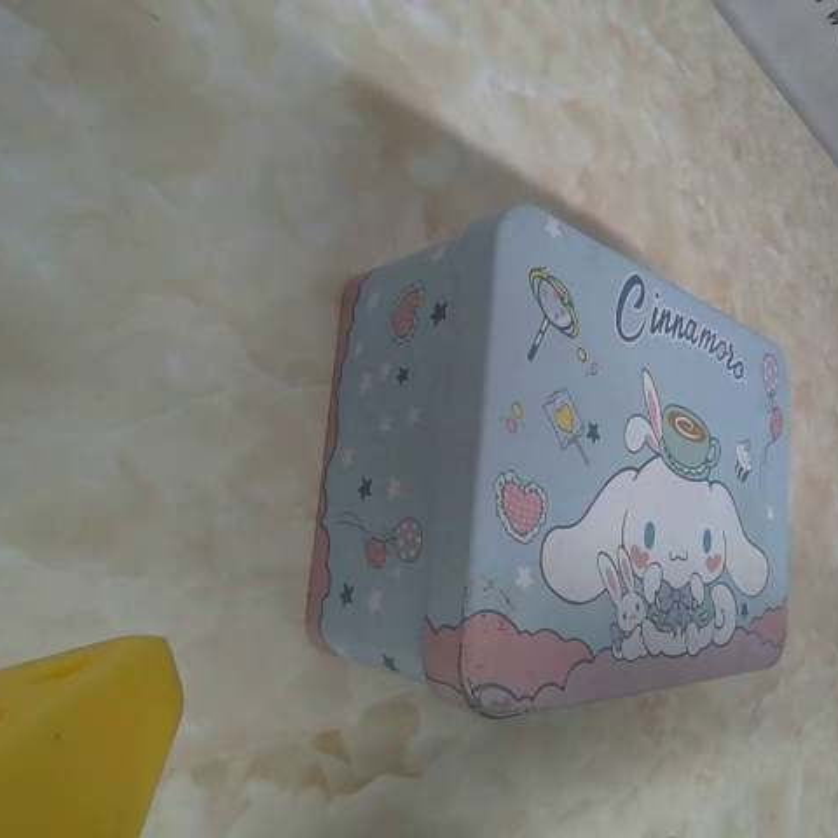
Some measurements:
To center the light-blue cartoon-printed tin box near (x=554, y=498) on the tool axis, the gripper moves 9mm to the right and 24mm down.
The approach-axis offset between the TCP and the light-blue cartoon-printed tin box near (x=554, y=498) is 83mm.
